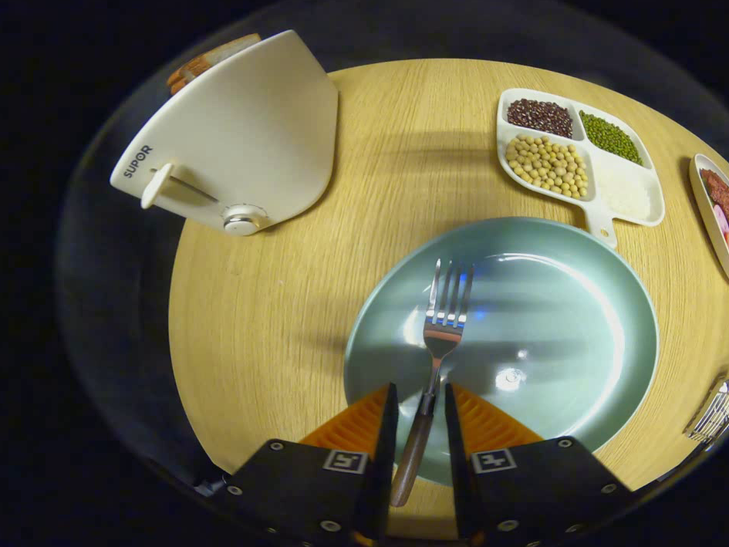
Looking through the camera, the white toaster @ [246, 143] is about 4.4 inches away.
In camera coordinates, the pale green plate @ [585, 305] has a depth of 4.6 inches.
The distance between the lens and the point at [367, 277] is 7.3 inches.
The depth of the point at [574, 265] is 4.7 inches.
